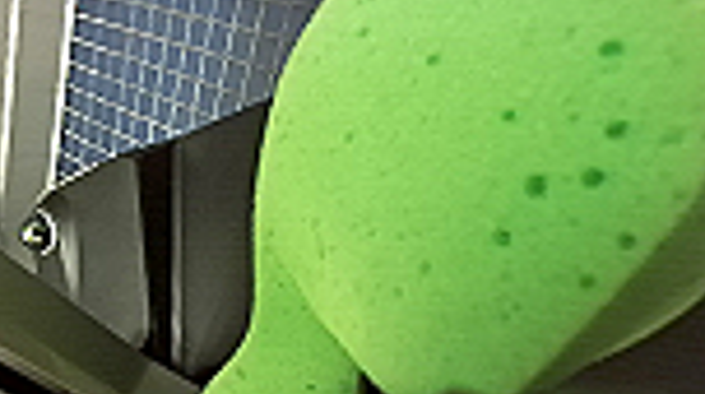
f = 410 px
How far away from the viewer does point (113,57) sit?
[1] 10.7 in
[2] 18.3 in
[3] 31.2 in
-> 3
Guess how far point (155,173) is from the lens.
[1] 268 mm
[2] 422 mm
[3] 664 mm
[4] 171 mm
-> 2
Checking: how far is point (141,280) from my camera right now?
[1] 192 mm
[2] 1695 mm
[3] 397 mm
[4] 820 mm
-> 3
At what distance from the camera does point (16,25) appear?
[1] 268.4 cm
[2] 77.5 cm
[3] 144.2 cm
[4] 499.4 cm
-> 2
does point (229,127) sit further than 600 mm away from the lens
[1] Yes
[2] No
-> 2
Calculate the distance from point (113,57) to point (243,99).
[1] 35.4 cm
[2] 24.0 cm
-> 1
